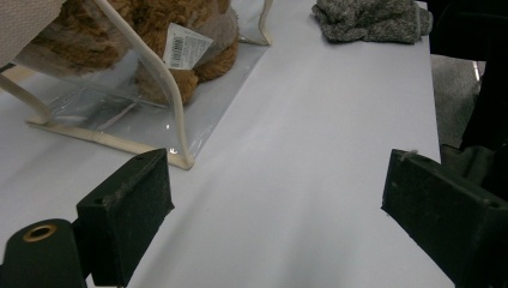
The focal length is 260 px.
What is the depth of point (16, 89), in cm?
22.8
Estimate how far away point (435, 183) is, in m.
0.075
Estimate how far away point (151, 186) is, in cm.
8.3
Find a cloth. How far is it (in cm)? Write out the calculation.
Pixel: (368, 18)
Edge pixels: (318, 22), (430, 22)
Span in pixels = 430 − 318 = 112 px
True span ≈ 16.2 cm
Depth = focal length × true span ÷ span in pixels = 260 × 16.2 ÷ 112 = 37.6 cm
